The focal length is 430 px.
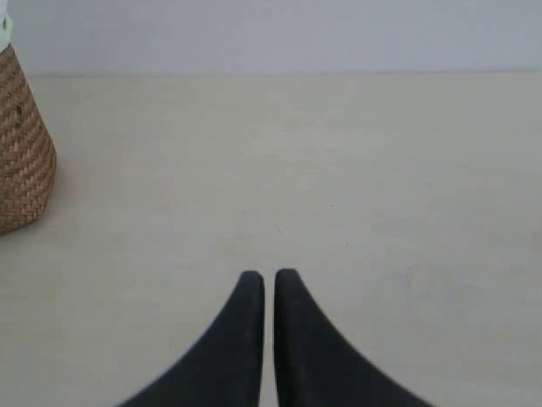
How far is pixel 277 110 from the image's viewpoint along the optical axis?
23.03 inches

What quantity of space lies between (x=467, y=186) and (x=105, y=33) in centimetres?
58.2

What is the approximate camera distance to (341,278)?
34.8 centimetres

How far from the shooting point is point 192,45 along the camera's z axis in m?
0.67

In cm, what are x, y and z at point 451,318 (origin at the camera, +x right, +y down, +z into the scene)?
(12.7, 8.1, 31.1)

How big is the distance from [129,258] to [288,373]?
1.110ft

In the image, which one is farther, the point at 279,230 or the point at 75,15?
the point at 75,15

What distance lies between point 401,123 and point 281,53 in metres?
0.23

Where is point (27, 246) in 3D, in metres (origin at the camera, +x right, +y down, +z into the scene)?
(-0.231, 0.041, 0.417)

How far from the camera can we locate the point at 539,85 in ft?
1.85

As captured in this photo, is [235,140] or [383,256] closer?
[383,256]

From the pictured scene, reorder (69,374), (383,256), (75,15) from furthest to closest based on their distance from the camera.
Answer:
(75,15) > (383,256) > (69,374)

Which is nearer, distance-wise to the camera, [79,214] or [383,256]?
[383,256]

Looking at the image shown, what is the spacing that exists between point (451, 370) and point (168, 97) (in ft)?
1.75

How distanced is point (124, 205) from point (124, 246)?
0.06m

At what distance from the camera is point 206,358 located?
0.249 ft

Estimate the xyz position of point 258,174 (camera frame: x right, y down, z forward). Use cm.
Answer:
(-1.3, -3.2, 47.0)

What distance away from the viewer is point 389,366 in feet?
0.95

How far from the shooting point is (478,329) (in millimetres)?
303

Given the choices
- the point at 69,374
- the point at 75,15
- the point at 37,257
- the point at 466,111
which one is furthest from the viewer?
the point at 75,15

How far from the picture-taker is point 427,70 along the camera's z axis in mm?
619

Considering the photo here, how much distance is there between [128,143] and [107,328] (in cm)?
28.3

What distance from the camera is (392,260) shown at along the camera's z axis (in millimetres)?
357
